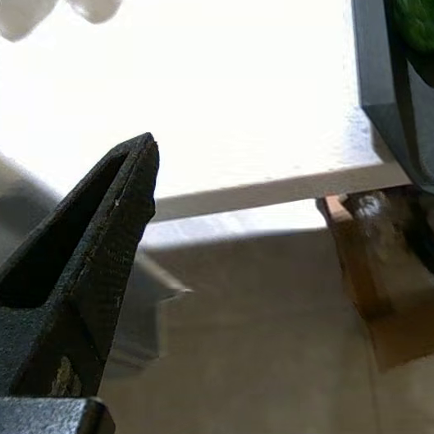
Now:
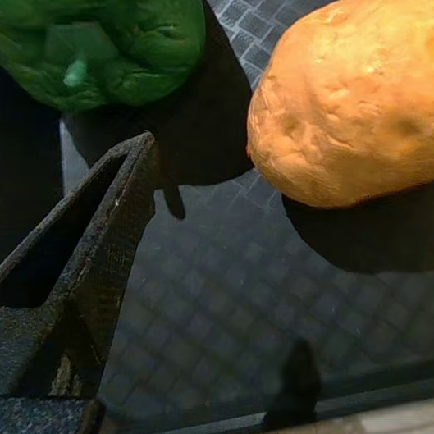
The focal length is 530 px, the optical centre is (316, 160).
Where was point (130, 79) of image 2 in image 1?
out of view
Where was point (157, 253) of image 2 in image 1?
out of view
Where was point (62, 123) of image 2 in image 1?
[406, 60]
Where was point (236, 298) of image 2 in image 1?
out of view
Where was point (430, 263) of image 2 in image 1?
out of view
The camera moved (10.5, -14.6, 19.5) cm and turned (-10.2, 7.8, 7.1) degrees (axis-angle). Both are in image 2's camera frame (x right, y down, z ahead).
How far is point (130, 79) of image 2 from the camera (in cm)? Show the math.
In image 1: out of view, so can't triangulate
Estimated depth ~ 19.0 cm
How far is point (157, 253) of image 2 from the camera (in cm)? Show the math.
In image 1: out of view, so can't triangulate
Estimated depth ~ 19.7 cm
